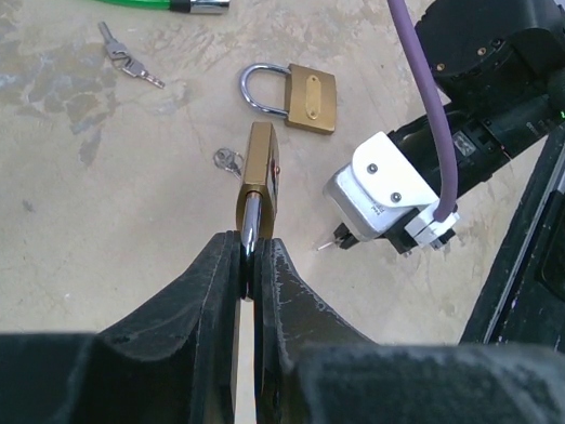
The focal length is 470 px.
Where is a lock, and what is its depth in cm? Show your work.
Location: (306, 113)
Edges: (239, 83), (336, 105)
Size in the image = sqrt((336 - 239)^2 + (105 - 83)^2) = 99 px
Real size ≈ 10.0 cm
Depth = focal length * real size / size in the image = 470 * 10.0 / 99 = 47.5 cm
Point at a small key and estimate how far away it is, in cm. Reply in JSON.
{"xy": [227, 158], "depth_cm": 42.4}
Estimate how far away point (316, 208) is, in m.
0.443
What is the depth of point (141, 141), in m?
0.402
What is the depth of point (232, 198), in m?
0.414
